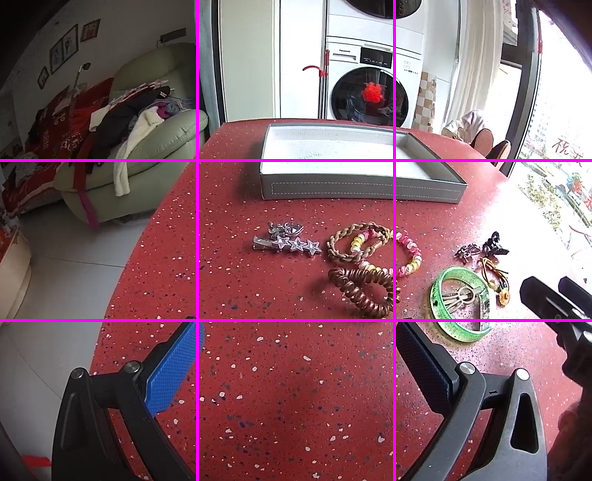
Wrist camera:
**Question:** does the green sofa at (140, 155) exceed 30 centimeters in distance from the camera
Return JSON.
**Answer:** {"estimate": true}

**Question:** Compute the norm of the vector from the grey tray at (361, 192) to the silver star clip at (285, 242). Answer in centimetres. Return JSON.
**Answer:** {"estimate_cm": 12.3}

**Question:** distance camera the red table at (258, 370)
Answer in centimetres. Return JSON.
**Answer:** {"estimate_cm": 14.1}

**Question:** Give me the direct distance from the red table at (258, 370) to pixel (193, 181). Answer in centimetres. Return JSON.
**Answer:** {"estimate_cm": 28.8}

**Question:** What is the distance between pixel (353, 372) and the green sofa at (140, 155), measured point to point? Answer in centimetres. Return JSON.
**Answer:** {"estimate_cm": 106.9}

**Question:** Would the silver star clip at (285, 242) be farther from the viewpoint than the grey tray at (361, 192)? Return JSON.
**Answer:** {"estimate": false}

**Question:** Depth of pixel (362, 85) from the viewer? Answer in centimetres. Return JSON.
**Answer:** {"estimate_cm": 104.5}

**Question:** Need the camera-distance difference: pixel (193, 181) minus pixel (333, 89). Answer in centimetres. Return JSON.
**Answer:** {"estimate_cm": -77.1}

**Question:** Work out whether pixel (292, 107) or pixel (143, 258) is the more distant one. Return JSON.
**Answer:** {"estimate": "pixel (292, 107)"}

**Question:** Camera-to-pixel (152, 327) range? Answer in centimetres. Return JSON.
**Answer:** {"estimate_cm": 15.8}

